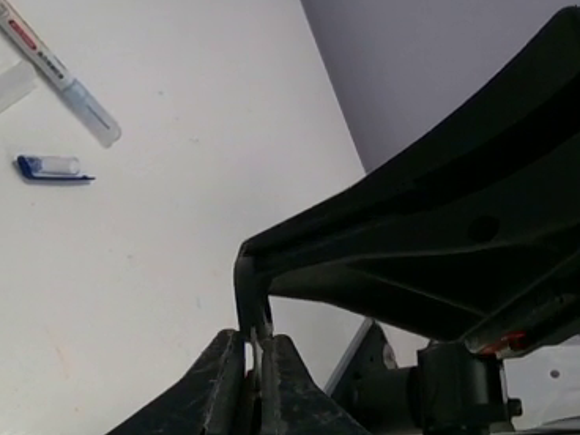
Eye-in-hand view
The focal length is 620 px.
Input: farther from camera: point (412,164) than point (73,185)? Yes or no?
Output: no
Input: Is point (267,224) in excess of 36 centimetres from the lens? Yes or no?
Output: yes
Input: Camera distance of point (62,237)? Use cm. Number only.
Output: 33.5
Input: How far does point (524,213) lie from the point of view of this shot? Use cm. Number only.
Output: 15.4
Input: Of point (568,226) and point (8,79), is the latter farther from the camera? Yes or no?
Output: yes
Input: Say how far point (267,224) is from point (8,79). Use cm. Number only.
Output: 24.3
